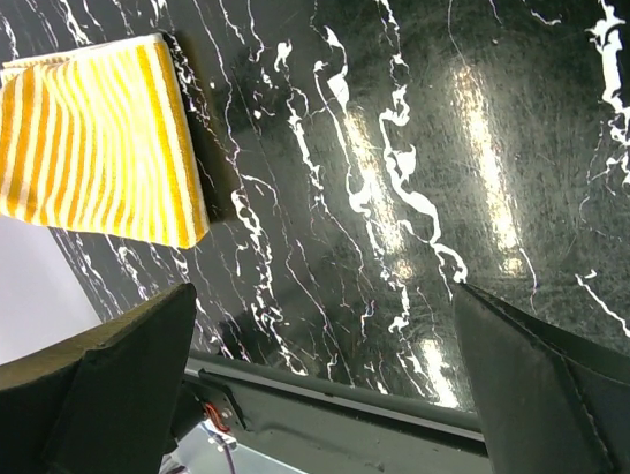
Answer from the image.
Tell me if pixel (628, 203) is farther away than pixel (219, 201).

no

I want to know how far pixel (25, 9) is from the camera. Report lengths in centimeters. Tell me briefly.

Depth: 48.2 centimeters.

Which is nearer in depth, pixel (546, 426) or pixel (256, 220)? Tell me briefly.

Pixel (546, 426), I think.

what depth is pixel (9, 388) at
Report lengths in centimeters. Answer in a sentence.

It's roughly 6.7 centimeters from the lens.

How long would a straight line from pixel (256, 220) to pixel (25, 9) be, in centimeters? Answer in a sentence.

It comes to 35.4 centimeters.

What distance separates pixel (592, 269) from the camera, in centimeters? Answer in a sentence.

Pixel (592, 269) sits about 23.2 centimeters away.

